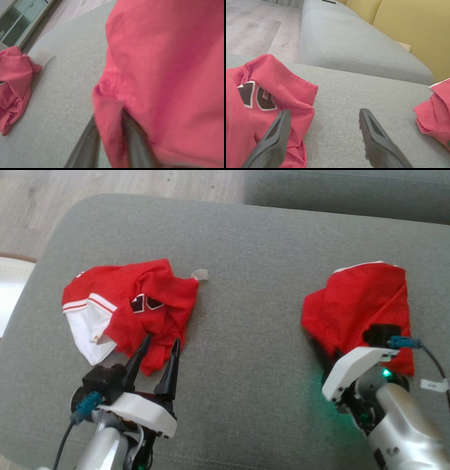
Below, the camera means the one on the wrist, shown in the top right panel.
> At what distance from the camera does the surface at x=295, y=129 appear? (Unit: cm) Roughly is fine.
20 centimetres
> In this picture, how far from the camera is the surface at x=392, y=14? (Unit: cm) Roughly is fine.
139 centimetres
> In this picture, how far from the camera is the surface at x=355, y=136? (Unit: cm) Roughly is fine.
25 centimetres
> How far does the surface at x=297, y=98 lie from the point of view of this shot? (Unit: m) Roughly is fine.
0.21 metres
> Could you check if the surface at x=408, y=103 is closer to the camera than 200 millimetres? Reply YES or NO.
NO
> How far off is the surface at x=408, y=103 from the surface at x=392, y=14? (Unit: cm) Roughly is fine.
119 centimetres
